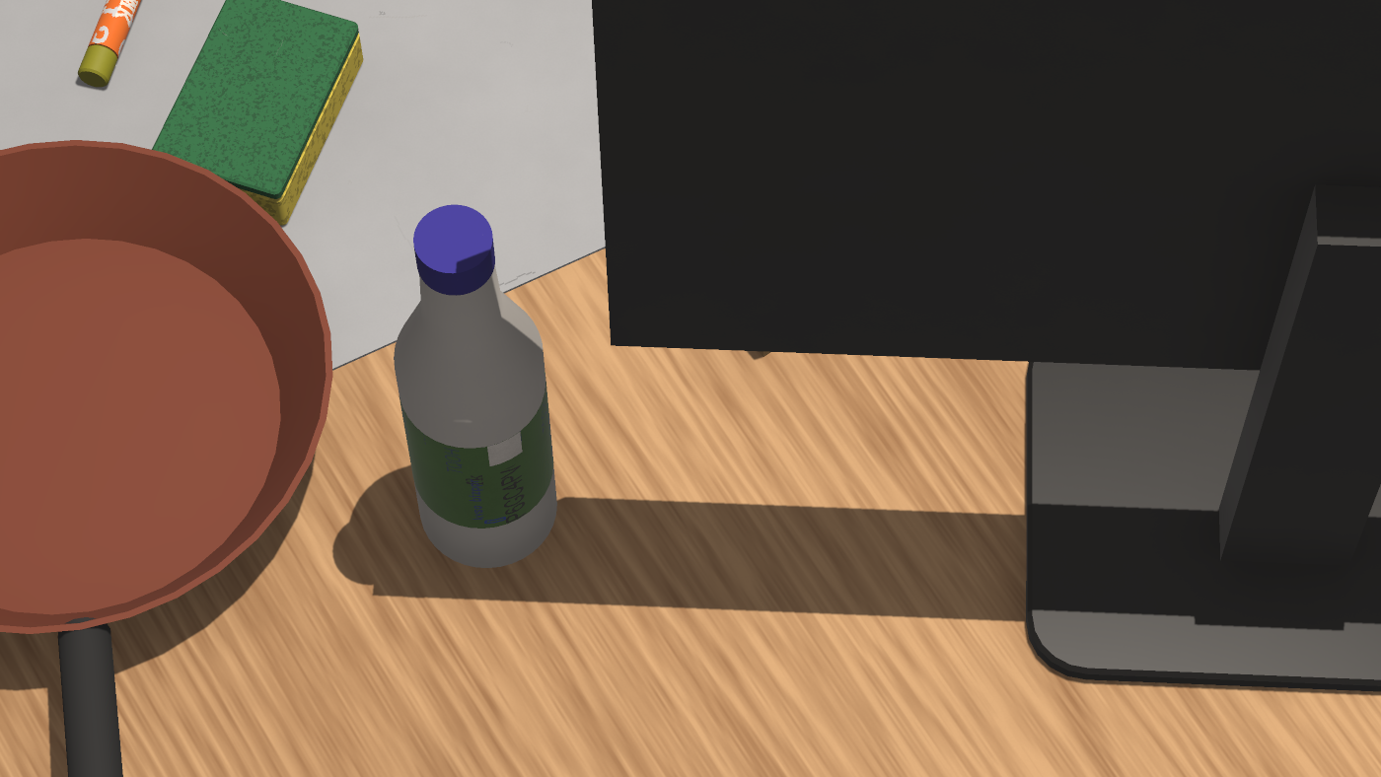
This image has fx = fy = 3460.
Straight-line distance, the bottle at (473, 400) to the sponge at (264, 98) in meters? about 0.27 metres
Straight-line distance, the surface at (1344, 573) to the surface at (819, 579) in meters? about 0.22 metres
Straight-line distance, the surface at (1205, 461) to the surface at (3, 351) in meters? about 0.53 metres
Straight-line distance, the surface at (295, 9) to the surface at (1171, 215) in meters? about 0.49 metres
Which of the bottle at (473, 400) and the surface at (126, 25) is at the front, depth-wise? the bottle at (473, 400)
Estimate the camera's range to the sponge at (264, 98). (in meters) about 1.57 metres
